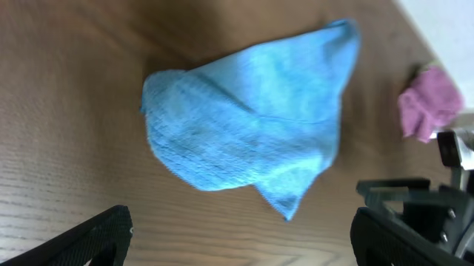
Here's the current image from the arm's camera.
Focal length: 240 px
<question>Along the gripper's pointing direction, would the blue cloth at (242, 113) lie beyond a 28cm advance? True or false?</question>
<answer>False.</answer>
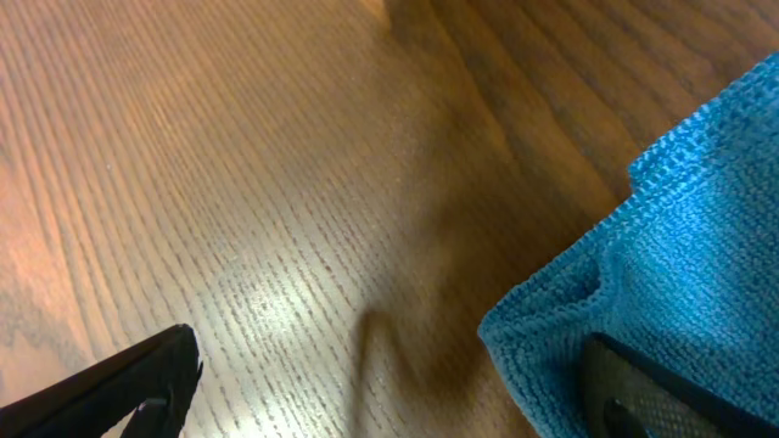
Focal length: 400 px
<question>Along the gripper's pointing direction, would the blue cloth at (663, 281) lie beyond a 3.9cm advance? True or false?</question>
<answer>False.</answer>
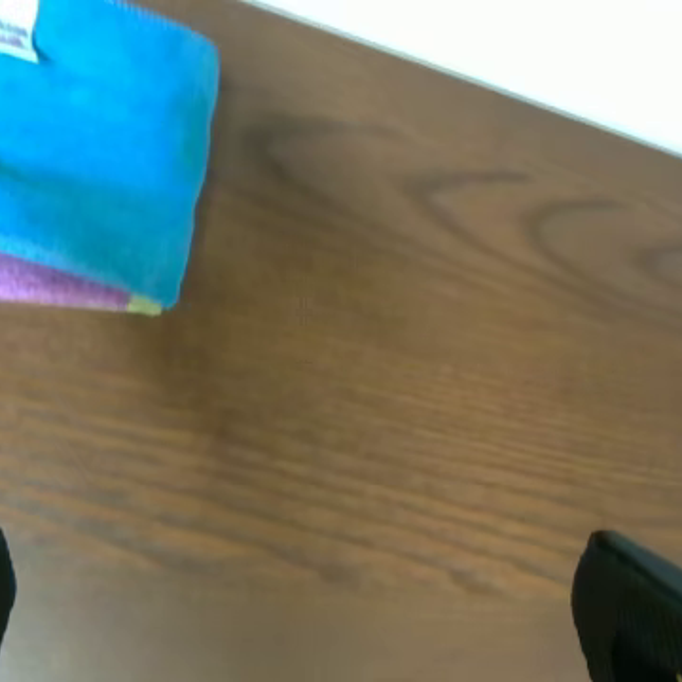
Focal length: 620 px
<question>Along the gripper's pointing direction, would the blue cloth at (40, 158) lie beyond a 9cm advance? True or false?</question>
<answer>True.</answer>
